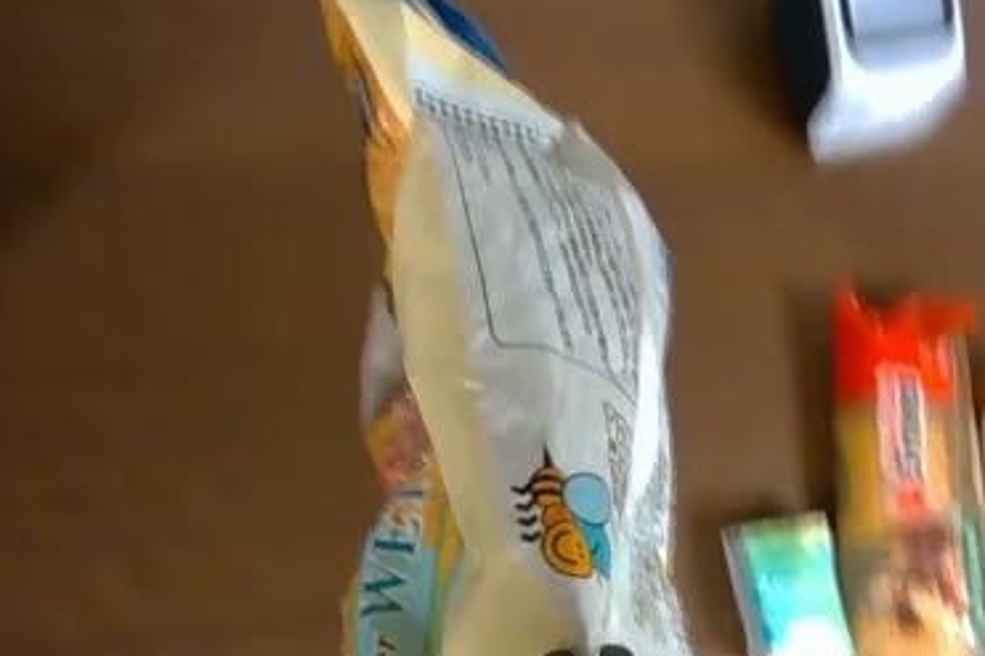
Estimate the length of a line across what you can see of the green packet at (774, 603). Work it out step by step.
Actual size ≈ 5.0 cm
Endpoints: (740, 610), (836, 591)
Size in the image = sqrt((836 - 740)^2 + (610 - 591)^2) = 98 px
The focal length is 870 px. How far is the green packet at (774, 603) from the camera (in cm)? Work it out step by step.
Distance = focal length * actual size / size in the image = 870 * 5.0 / 98 = 44.4 cm
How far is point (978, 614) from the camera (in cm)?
45.1
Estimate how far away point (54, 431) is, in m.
0.409
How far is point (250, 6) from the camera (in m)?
0.474
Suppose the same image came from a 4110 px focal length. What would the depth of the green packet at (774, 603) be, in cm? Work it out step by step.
Distance = focal length * actual size / size in the image = 4110 * 5.0 / 98 = 209.7 cm
